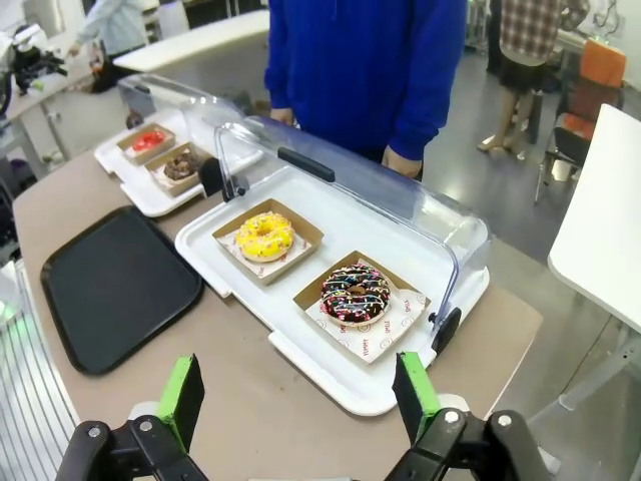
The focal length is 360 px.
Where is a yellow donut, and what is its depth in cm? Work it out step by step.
Pixel: (265, 235)
Opposite edges: (241, 249), (290, 225)
Size in the image = sqrt((290 - 241)^2 + (249 - 225)^2) = 55 px
Real size ≈ 8.8 cm
Depth = focal length * real size / size in the image = 360 * 8.8 / 55 = 57.6 cm
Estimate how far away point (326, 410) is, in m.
0.41
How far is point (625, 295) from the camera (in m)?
0.50
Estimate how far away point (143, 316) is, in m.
0.52
